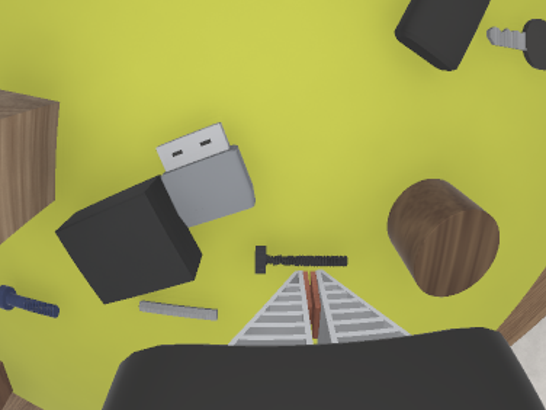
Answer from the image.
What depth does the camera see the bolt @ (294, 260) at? The camera is 13.5 centimetres from the bolt @ (294, 260).
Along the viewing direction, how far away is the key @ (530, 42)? Roughly 9.9 centimetres.
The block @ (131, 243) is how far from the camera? Its depth is about 11.6 centimetres.
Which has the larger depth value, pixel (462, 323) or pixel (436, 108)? Pixel (462, 323) is the more distant one.
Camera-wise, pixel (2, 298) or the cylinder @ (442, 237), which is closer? The cylinder @ (442, 237) is closer.
